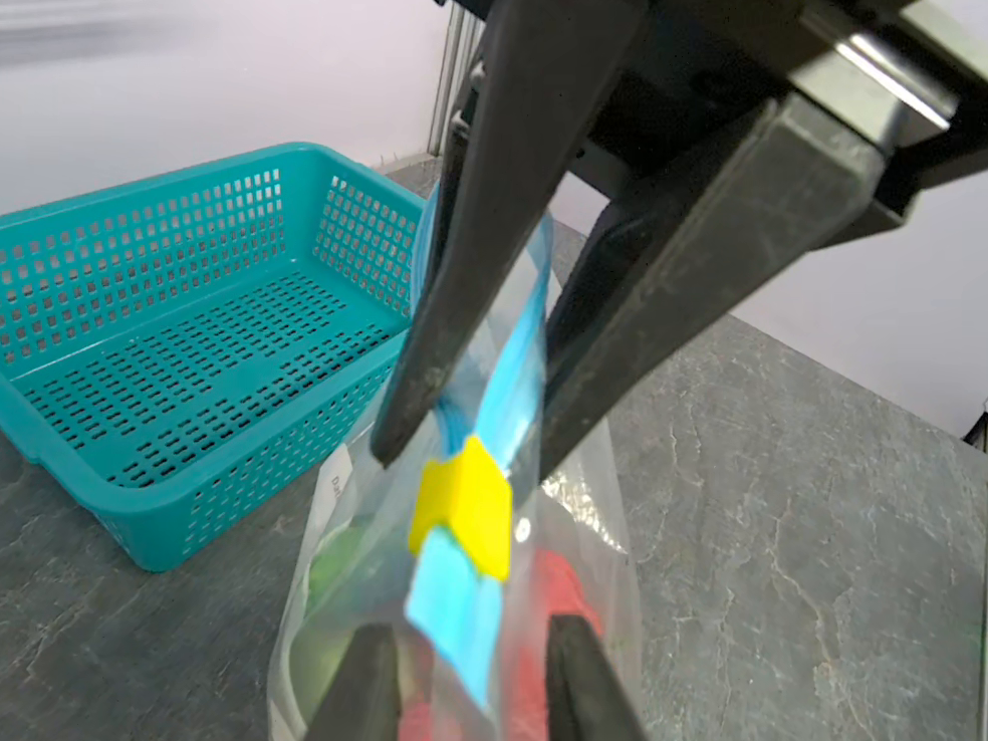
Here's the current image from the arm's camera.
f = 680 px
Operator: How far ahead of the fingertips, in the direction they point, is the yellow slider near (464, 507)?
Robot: 0.5 cm
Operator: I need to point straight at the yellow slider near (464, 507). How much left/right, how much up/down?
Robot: Right: 0.1 cm, up: 2.3 cm
